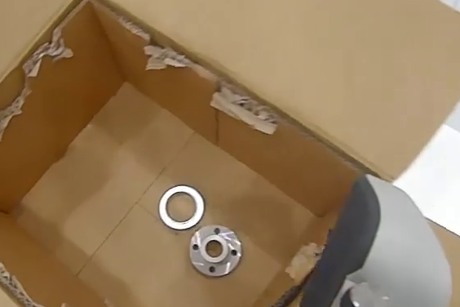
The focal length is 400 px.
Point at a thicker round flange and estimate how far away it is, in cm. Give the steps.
Pixel: (213, 251)
Opposite edges: (189, 251), (241, 251)
Size in the image = 241 - 189 = 52 px
Physical size ≈ 5.6 cm
Distance = focal length · physical size / size in the image = 400 · 5.6 / 52 = 43.1 cm
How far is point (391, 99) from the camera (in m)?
0.279
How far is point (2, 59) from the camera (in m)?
0.346
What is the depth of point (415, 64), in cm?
27.5
